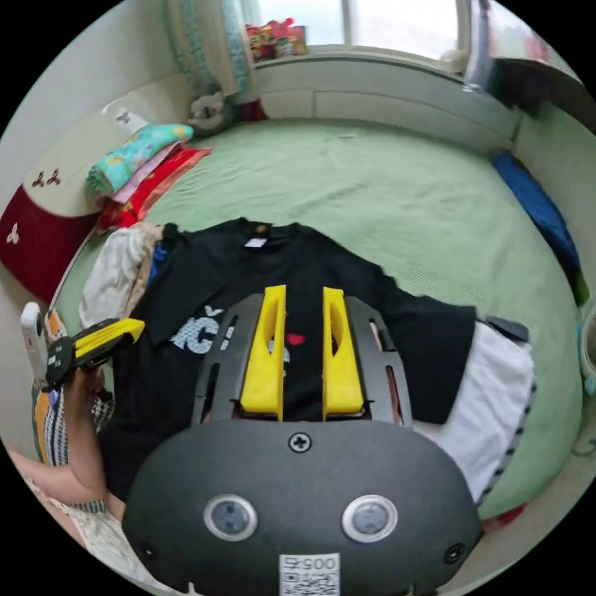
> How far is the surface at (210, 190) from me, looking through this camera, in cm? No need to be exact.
62 cm.
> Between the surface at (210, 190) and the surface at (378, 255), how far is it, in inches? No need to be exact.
25 in.
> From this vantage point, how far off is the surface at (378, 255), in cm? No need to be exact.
39 cm.
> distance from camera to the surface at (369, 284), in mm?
348 mm.
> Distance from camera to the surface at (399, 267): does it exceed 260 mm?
Yes.
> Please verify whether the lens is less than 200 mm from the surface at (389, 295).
No.
